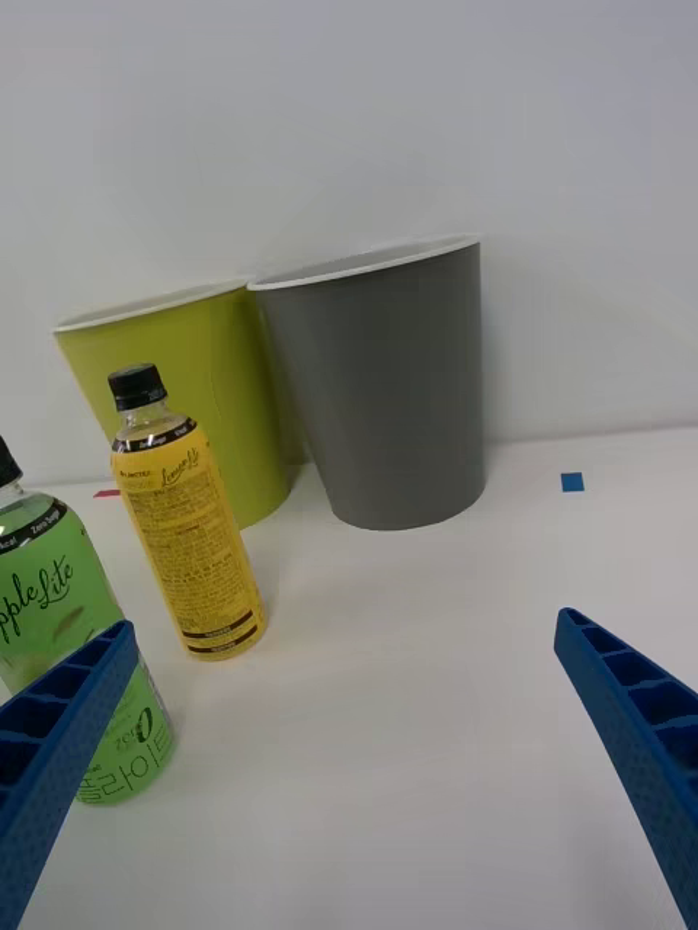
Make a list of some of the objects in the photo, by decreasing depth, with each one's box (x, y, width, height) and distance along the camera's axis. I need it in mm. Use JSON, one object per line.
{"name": "lime green trash bin", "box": [54, 282, 235, 245], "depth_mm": 494}
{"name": "gray trash bin", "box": [249, 238, 235, 292], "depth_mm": 436}
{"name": "yellow bottle", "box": [109, 363, 157, 298], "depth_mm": 344}
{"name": "green bottle", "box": [0, 437, 173, 367], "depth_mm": 265}

